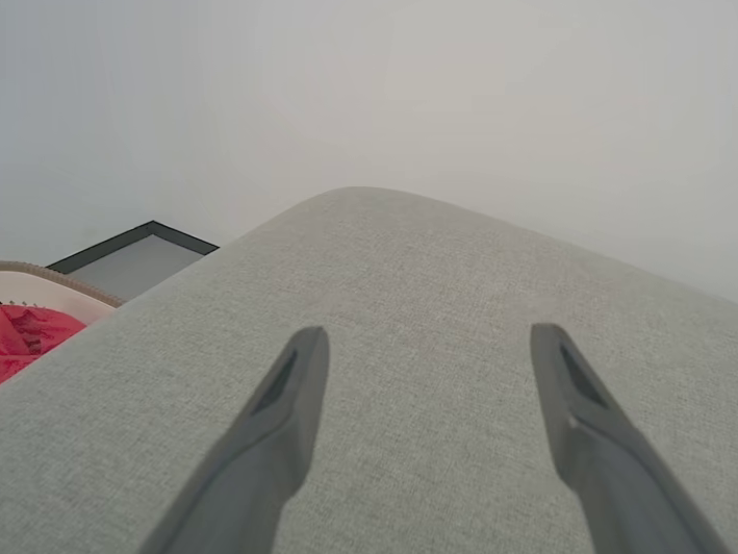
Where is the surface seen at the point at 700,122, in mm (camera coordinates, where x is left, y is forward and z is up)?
(-361, 509, 169)

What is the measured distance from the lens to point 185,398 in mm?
273

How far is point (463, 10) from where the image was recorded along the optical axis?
0.568 meters

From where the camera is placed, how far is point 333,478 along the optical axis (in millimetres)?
234

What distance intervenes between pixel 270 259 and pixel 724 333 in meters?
0.325

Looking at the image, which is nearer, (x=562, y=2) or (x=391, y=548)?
(x=391, y=548)

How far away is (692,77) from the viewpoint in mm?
493

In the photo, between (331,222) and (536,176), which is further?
(536,176)

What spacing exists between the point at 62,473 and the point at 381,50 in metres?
0.563

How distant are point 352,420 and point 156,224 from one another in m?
0.894

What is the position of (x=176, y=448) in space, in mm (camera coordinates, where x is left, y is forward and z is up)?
(87, 248, -78)

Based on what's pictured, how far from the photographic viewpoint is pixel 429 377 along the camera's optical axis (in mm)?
283

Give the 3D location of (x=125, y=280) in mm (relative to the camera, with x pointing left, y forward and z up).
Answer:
(424, 956, -5)

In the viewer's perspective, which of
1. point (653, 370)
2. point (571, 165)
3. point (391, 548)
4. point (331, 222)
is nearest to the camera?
point (391, 548)

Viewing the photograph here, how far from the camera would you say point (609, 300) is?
1.153 ft

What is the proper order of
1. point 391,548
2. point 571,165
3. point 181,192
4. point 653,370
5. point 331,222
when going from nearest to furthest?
point 391,548 < point 653,370 < point 331,222 < point 571,165 < point 181,192

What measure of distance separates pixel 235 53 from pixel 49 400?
60.2 centimetres

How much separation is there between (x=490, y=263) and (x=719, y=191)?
35.0 cm

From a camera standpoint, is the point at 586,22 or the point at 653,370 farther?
the point at 586,22

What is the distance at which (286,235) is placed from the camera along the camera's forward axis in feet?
1.356

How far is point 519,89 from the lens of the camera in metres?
0.580

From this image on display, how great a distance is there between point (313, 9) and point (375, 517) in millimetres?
624

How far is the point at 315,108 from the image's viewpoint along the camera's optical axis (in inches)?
28.51
